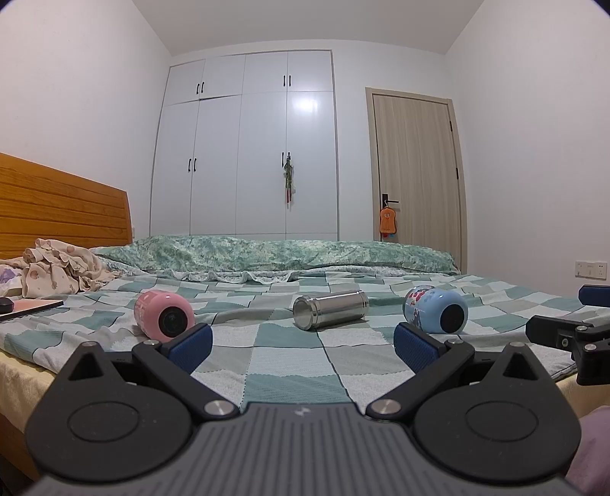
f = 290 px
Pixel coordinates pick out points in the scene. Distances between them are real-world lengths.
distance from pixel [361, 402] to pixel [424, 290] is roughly 0.3 m
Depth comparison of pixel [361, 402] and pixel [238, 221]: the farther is pixel [238, 221].
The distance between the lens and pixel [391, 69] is 2.3 m.
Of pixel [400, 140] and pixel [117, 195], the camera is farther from pixel [400, 140].
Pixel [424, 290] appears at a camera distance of 0.4 m.
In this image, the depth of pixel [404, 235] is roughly 2.3 m.
